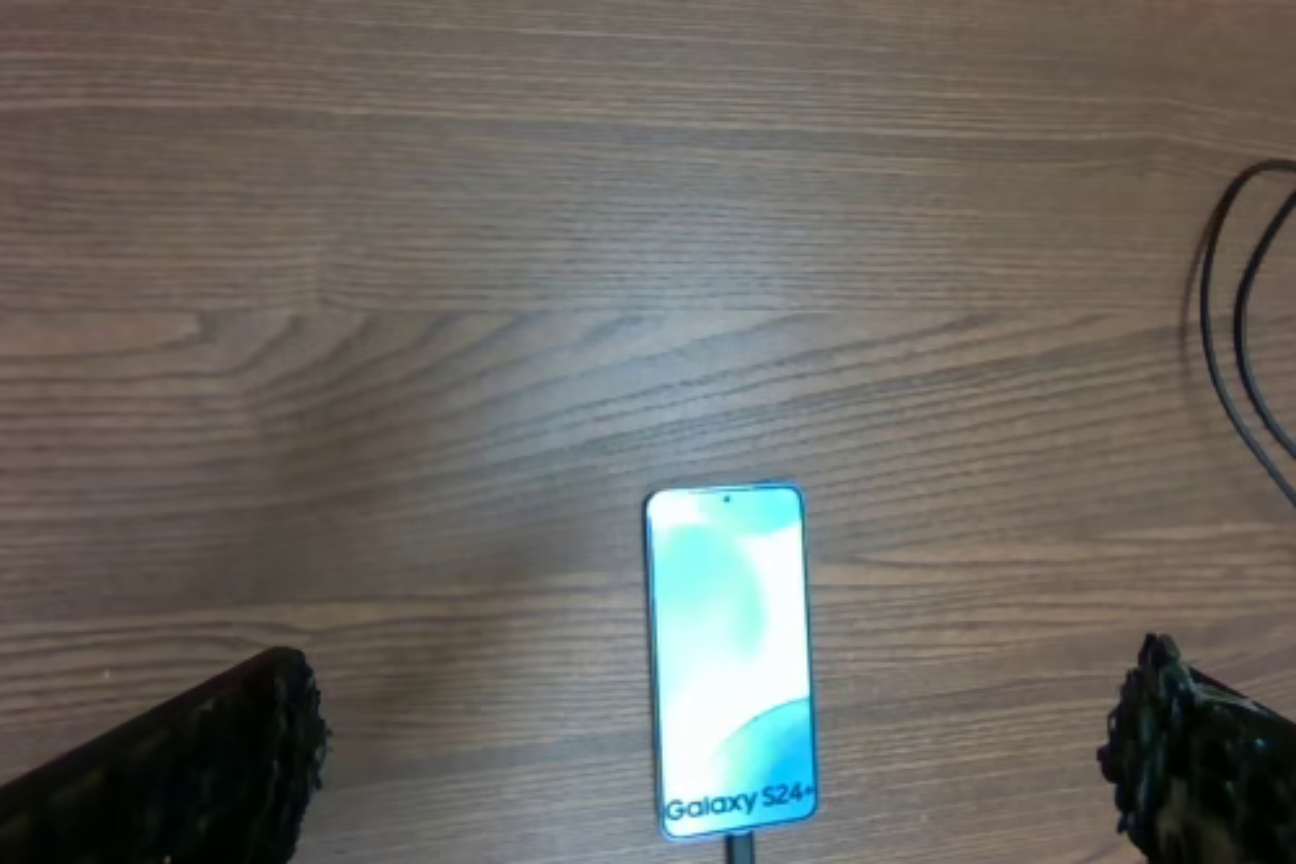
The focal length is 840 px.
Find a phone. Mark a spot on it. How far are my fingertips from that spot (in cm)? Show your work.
Where the fingertips would meet: at (723, 697), depth ≈ 9.5 cm
Phone: at (738, 782), depth ≈ 38.7 cm
Forward = object depth - fingertip depth = 38.7 - 9.5 = 29.2 cm
Right of the fingertips ≈ 0.4 cm
Down from the fingertips ≈ 14.3 cm
Straight-line distance = sqrt(forward^2 + right^2 + down^2) = sqrt(29.2^2 + 0.4^2 + 14.3^2) = 32.5 cm
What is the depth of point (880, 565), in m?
0.42
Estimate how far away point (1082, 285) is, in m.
0.46
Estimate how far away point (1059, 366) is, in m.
0.45
